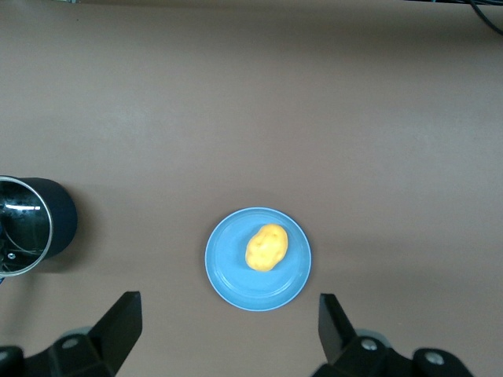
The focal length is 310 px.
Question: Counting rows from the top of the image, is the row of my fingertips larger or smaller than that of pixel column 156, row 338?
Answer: smaller

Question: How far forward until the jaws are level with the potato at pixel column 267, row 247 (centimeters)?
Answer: 37.0

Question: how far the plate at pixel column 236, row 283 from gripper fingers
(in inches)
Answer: 17.5

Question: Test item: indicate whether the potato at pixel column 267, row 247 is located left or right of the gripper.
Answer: right

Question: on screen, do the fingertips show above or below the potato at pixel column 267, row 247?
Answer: below

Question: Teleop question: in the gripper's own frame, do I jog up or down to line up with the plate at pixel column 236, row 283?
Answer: down

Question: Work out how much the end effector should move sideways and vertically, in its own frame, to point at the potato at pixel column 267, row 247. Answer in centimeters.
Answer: 3.9 right, 8.6 down

